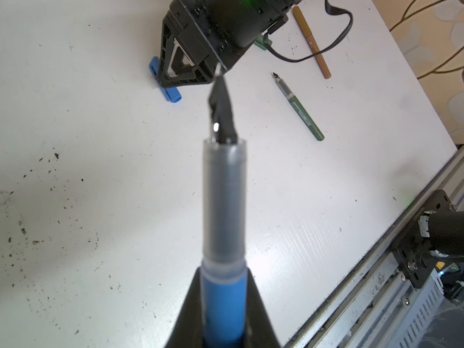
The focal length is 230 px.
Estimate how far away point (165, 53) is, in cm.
22.7
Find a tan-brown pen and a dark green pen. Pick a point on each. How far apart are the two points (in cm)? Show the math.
Tan-brown pen: at (322, 63), depth ~ 40.7 cm
Dark green pen: at (281, 83), depth ~ 35.7 cm
Gap across the image ~ 9.8 cm
Depth gap = 40.7 - 35.7 = 5.0 cm
Straight-line distance = sqrt(gap across the image**2 + depth gap**2) = sqrt(9.8**2 + 5.0**2) = 11.0 cm
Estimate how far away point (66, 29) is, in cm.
26.0
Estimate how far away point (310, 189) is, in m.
0.329
